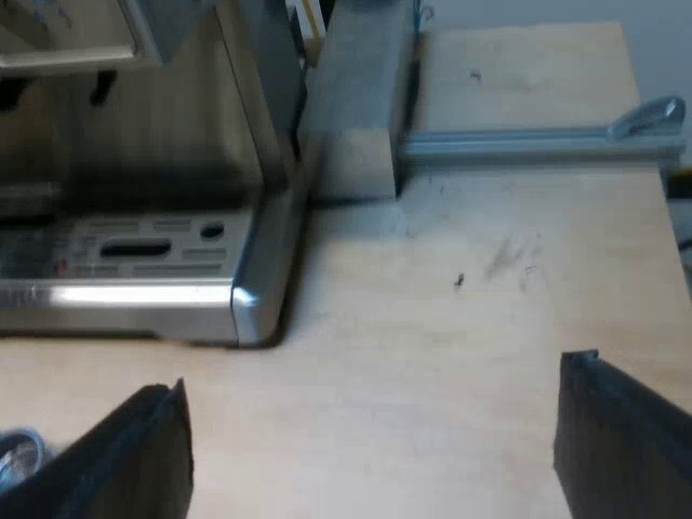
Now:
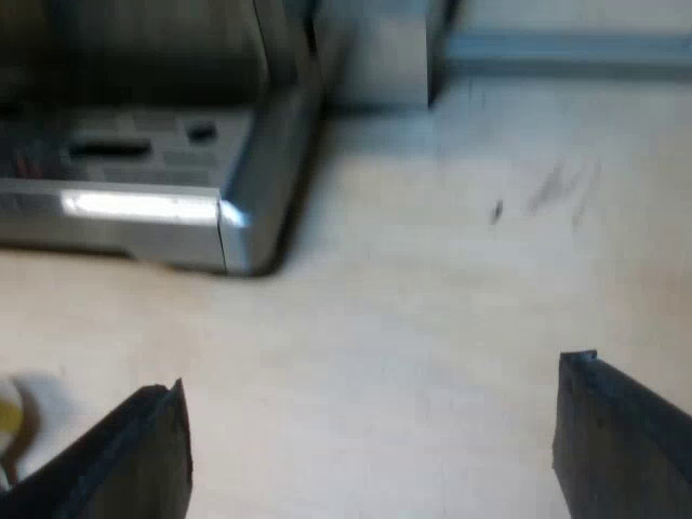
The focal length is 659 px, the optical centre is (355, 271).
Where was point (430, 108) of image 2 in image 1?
[398, 198]
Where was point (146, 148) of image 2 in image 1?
[166, 247]
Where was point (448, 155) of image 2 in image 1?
[415, 236]
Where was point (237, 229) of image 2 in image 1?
[247, 308]
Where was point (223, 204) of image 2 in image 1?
[235, 289]
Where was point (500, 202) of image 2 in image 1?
[461, 274]
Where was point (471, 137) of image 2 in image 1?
[434, 221]
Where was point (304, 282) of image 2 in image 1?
[304, 350]
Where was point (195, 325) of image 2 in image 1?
[213, 393]
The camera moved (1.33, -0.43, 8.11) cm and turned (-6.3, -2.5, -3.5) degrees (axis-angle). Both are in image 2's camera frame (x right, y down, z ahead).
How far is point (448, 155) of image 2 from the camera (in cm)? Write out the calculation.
Match in image 1: (415, 236)
Lens distortion: small
With the camera's turn undone = (415, 236) rotated by (6.3, 2.5, 3.5) degrees = (449, 167)
Parallax in y = 167 - 155 = 12 px
Pixels from centre = 167 - 271 = -104 px
Depth = (focal length × move down - pixels from centre × move ahead) / parallax = (659 × (-0.43) - (-104) × 8.11) / 12 = (-283.37 - (-843.44)) / 12 = 560.07 / 12 = 46.7 cm
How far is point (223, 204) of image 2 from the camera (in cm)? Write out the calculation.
Match in image 1: (235, 289)
Lens distortion: small
With the camera's turn undone = (235, 289) rotated by (6.3, 2.5, 3.5) degrees = (265, 210)
Parallax in x = 265 - 223 = 42 px
Pixels from centre = 265 - 355 = -90 px
Depth = (focal length × move right - pixels from centre × move ahead) / parallax = (659 × 1.33 - (-90) × 8.11) / 42 = (876.47 - (-729.9)) / 42 = 1606.37 / 42 = 38.2 cm
